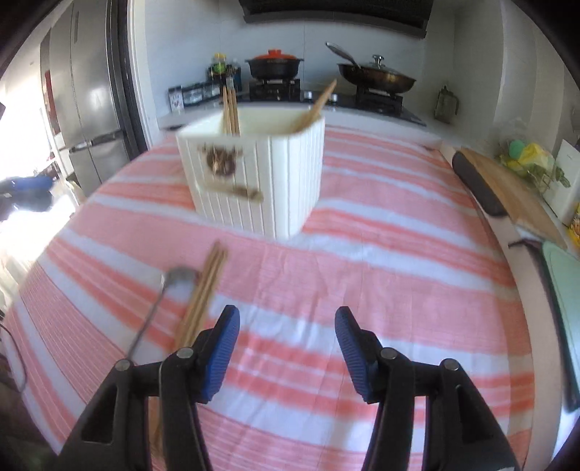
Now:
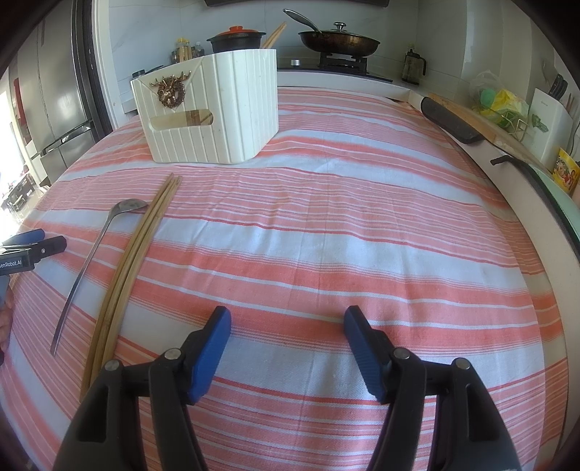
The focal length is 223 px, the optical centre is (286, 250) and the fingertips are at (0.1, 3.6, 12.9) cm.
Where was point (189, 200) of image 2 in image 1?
[239, 278]
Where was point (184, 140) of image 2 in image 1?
[232, 207]
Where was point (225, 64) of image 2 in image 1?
[280, 153]
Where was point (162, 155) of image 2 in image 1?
[207, 212]
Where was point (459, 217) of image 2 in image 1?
[466, 309]
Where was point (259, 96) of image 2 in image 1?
[307, 176]
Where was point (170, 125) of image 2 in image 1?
[218, 190]
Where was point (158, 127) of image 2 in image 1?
[205, 188]
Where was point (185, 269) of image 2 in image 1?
[242, 351]
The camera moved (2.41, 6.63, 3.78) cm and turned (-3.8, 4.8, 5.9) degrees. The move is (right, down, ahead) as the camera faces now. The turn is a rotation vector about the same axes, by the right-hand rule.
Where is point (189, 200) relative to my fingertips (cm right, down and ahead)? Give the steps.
In image 1: (239, 278)
Lens distortion: too large to triangulate
Depth by eye ~ 18.8 cm
Right of the camera ~ -8.9 cm
Down from the camera ~ -4.6 cm
Offset = (right, down, depth) - fingertips = (-8.9, -4.6, 18.8) - (0.1, 3.6, 12.9) = (-9.0, -8.2, 5.9) cm
Is that point where the fingertips would close? no
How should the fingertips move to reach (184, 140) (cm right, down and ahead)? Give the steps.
In image 1: (232, 207)
Lens distortion: too large to triangulate
Depth by eye ~ 21.1 cm
Right of the camera ~ -11.5 cm
Down from the camera ~ -12.5 cm
Offset = (right, down, depth) - fingertips = (-11.5, -12.5, 21.1) - (0.1, 3.6, 12.9) = (-11.6, -16.1, 8.2) cm
Is that point where the fingertips would close? no
